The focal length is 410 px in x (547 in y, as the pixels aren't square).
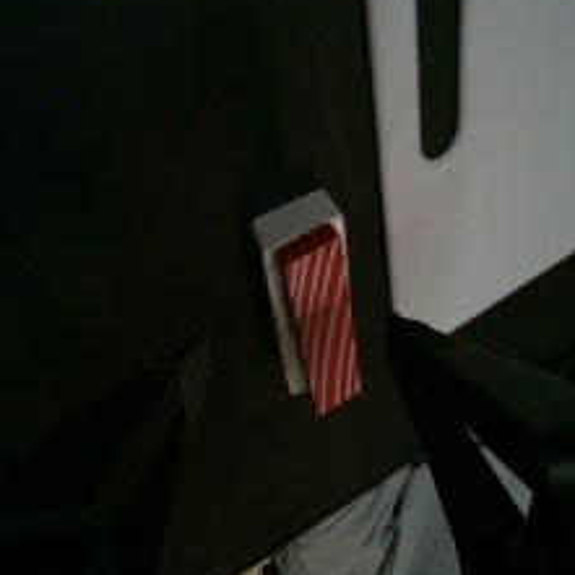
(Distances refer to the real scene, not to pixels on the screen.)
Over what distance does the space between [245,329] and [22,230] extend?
0.317 feet

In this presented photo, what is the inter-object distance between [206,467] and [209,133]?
0.14m

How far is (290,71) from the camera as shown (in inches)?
5.97

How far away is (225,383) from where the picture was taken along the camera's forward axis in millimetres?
209

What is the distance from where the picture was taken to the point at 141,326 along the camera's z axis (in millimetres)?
181

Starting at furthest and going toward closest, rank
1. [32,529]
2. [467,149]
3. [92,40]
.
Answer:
[467,149] → [92,40] → [32,529]

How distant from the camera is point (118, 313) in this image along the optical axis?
17.5cm

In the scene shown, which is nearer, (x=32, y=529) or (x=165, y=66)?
(x=32, y=529)

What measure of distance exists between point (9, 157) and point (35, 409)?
9.0 cm

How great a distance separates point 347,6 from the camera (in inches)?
5.80

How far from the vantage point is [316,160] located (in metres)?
0.17

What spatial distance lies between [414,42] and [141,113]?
0.11 m

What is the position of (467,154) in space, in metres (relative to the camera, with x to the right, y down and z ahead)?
(0.085, -0.047, 0.191)

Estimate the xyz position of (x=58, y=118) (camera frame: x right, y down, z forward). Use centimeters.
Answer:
(-7.7, -4.3, 13.6)

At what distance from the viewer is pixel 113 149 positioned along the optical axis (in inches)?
5.73

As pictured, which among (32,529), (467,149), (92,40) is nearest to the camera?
(32,529)

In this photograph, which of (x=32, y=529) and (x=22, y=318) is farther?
(x=22, y=318)

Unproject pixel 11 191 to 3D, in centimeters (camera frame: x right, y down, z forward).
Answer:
(-9.7, -2.5, 14.2)

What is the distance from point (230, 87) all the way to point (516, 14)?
0.12 metres

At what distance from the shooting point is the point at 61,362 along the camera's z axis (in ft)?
0.58

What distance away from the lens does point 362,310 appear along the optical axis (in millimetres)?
217

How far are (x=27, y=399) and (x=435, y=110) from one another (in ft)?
0.67

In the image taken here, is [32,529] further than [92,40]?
No
